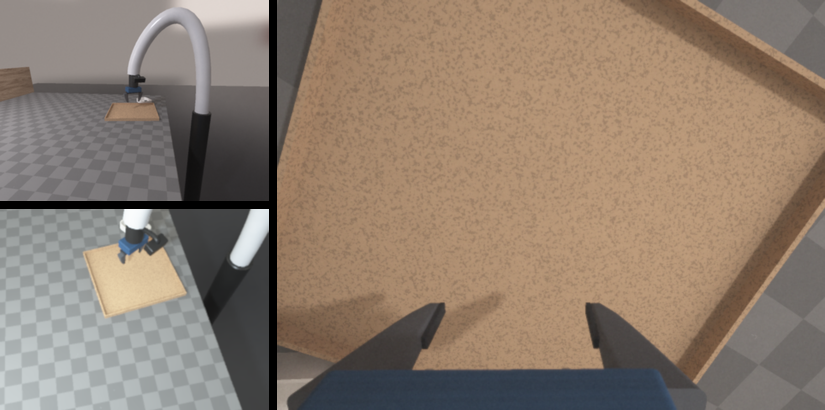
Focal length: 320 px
<question>The tray at 540,177 — depth?</question>
<answer>17.2 cm.</answer>
<question>How far back from the lens is the spot at 300,89?</question>
<answer>14.4 cm.</answer>
<question>Tell me the distance from the viewpoint to the spot at 533,143.</question>
<answer>16.7 cm.</answer>
<question>is the camera less than 8 cm away from the spot at 495,52
Write 1 for yes and 0 for no.</question>
<answer>0</answer>
